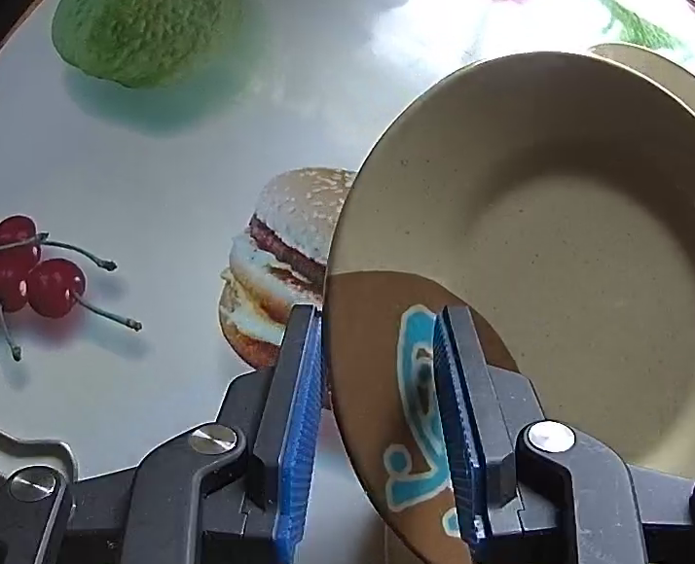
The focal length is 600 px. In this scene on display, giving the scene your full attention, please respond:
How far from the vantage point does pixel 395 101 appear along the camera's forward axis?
0.22 m

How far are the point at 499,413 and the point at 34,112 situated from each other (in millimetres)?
174

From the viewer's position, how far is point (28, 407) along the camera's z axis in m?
0.15

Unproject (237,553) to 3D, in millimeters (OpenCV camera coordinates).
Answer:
(-15, 37, 74)

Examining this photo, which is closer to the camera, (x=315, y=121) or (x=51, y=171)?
(x=51, y=171)

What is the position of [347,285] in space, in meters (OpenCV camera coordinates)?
(0.000, 0.001, 0.122)

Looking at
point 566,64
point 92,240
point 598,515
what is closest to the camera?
point 598,515

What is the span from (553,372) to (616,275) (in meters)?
0.03

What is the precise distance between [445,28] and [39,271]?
0.19 m

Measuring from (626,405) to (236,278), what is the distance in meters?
0.12

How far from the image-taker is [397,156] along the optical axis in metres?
0.13

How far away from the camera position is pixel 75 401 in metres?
0.15

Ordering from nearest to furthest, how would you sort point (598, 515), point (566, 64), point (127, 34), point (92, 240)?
point (598, 515) → point (566, 64) → point (92, 240) → point (127, 34)

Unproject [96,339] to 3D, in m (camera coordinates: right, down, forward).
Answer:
(-0.071, 0.019, 0.160)

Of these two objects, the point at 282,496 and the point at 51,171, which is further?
the point at 51,171

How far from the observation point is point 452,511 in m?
0.11

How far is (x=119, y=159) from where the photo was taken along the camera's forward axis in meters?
0.18

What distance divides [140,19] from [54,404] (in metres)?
0.14

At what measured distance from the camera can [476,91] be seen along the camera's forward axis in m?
0.14

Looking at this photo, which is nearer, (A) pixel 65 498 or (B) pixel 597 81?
(A) pixel 65 498

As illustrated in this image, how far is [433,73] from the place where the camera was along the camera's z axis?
0.761 feet

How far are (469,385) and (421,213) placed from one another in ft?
0.16

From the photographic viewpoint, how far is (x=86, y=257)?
16.7 cm
